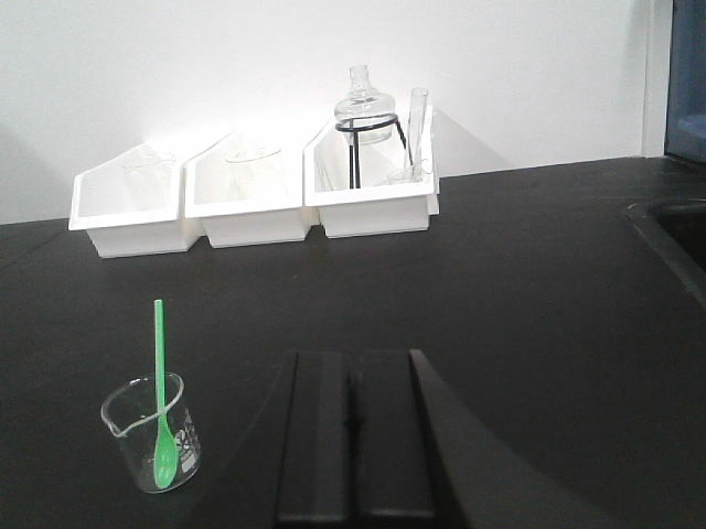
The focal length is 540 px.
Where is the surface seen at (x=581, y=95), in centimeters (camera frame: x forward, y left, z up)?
(76.8, -32.2, 21.4)

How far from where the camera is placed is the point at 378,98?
66.1cm

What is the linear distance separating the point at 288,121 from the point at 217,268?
302 mm

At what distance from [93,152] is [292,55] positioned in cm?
38.2

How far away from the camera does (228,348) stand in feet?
1.580

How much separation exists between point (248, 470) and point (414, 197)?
56.3 cm

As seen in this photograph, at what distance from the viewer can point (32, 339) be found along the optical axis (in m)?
0.552

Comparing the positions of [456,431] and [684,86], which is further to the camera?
[684,86]

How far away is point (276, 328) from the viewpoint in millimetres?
499

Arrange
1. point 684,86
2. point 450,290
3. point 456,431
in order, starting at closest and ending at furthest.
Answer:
point 456,431
point 450,290
point 684,86

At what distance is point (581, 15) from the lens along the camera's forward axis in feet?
2.390

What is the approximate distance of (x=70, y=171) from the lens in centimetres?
93.6

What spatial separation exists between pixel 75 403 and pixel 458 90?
623 millimetres

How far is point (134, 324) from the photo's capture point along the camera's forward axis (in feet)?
1.804

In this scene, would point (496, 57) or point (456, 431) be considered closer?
point (456, 431)

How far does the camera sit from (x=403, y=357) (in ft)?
0.359

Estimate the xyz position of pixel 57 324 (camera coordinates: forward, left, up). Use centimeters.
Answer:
(57.5, 30.7, -8.0)

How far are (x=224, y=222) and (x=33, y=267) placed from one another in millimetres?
288

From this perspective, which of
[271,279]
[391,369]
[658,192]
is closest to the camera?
[391,369]

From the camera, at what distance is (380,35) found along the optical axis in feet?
2.548

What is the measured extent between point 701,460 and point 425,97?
41.8cm

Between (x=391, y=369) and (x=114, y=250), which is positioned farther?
(x=114, y=250)

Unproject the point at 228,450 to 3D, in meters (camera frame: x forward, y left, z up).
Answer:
(0.365, 0.081, -0.135)
